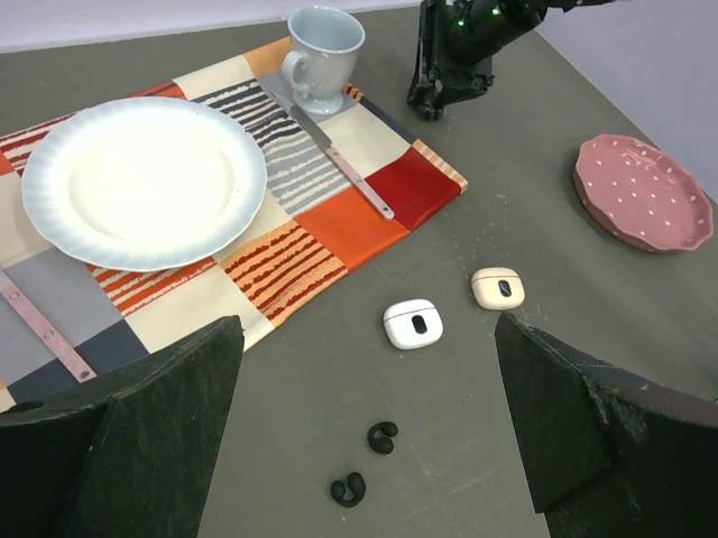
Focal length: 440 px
Q1. which way to nudge the arm for the small white case at x=412, y=322, left or right
A1. right

Q2. what is distance of the small white case at x=412, y=322 to the camera
[metres] Digits only.
A2. 0.402

Q3. Where is the black roundish earbud at x=355, y=481 left-right relative to the gripper fingers, and how far in metres? Digits only. Use signs: + is right.
A3. -0.009

Q4. What's the depth to the black roundish earbud at x=355, y=481 in metres? Digits only.
A4. 0.335

